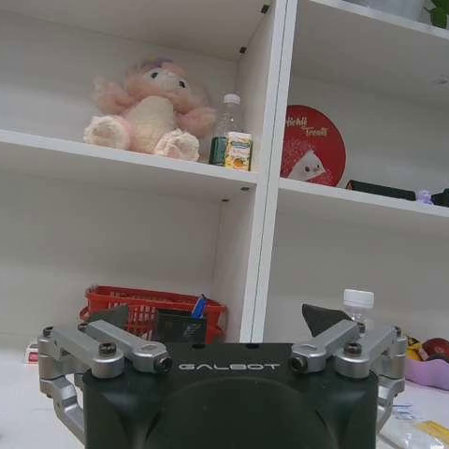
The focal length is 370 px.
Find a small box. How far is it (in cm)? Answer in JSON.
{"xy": [237, 158], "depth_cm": 64.4}
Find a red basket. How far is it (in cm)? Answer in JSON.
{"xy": [143, 303], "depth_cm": 60.1}
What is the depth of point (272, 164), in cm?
60.9
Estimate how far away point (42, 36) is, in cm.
78.7
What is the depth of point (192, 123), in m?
0.713
